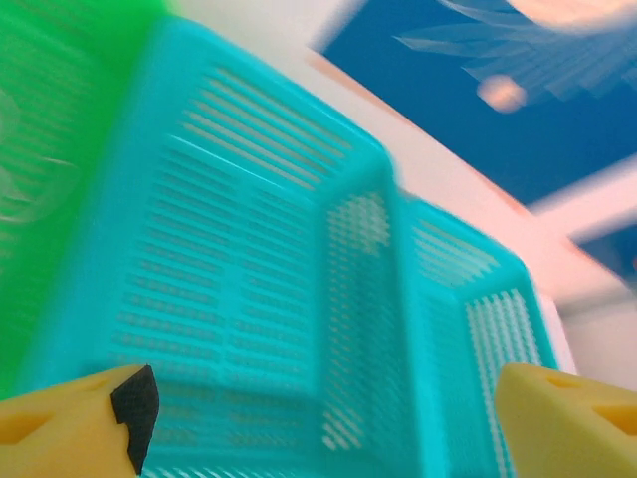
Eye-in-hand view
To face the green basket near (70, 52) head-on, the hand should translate 227 millimetres to the left and 72 millimetres up.
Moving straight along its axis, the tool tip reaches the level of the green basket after 314 millimetres.
